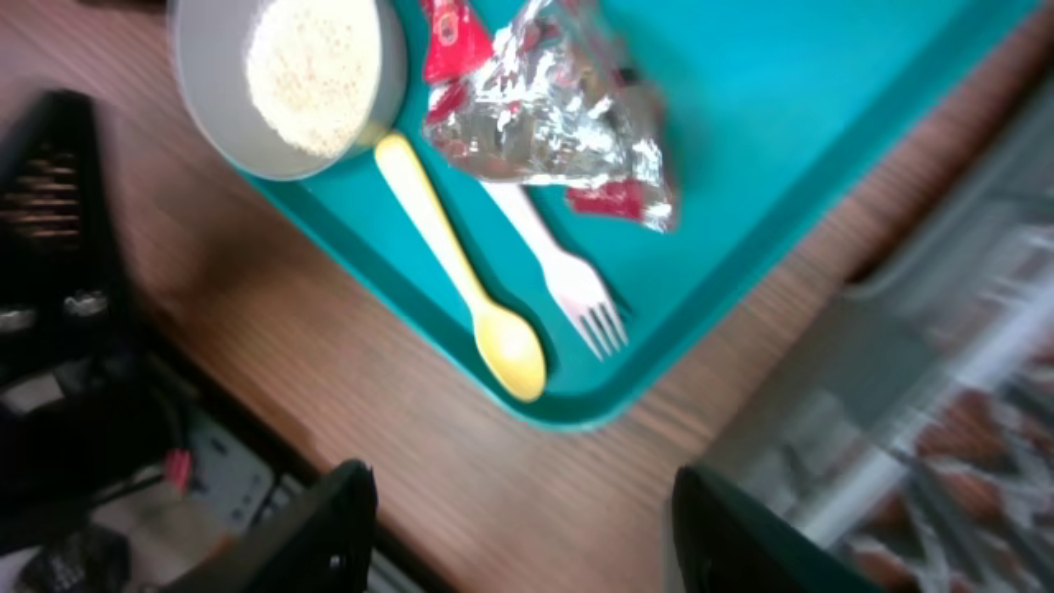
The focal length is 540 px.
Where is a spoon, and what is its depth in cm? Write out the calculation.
Position in the image: (506, 338)
Opposite edges: (393, 134), (537, 398)
Apparent size = √((537 − 393)² + (398 − 134)²) = 301 px
Actual size ≈ 16.1 cm
Depth = focal length × actual size ÷ apparent size = 540 × 16.1 ÷ 301 = 28.9 cm
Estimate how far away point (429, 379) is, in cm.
32.4
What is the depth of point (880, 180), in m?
0.232
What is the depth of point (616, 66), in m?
0.222
